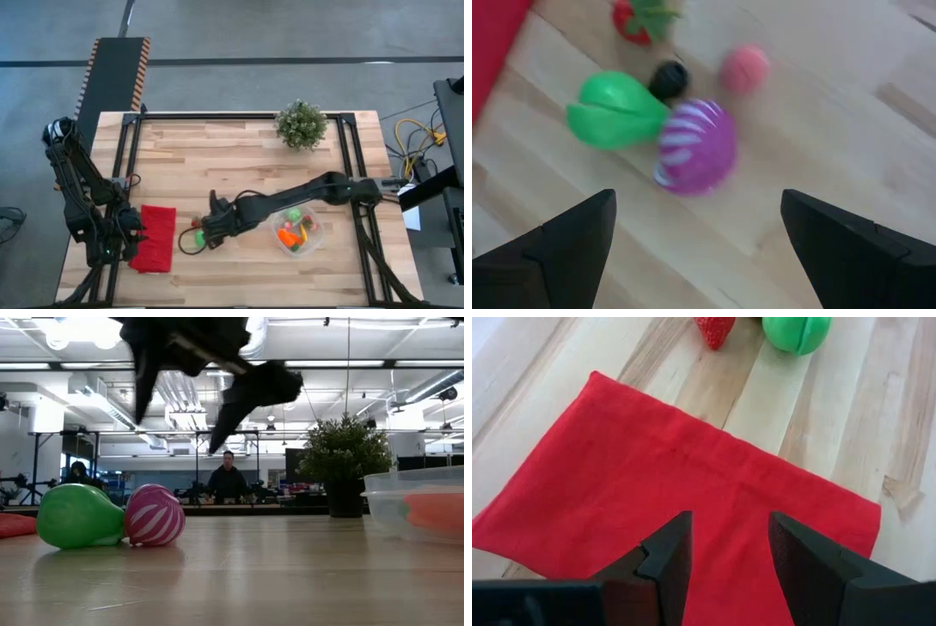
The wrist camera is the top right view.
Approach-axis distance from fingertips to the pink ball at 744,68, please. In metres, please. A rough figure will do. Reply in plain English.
Something like 0.07 meters.

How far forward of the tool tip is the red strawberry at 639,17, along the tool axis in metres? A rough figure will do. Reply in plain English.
Around 0.09 meters to go.

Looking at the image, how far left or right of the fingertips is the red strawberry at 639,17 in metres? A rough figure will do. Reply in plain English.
Roughly 0.04 meters left.

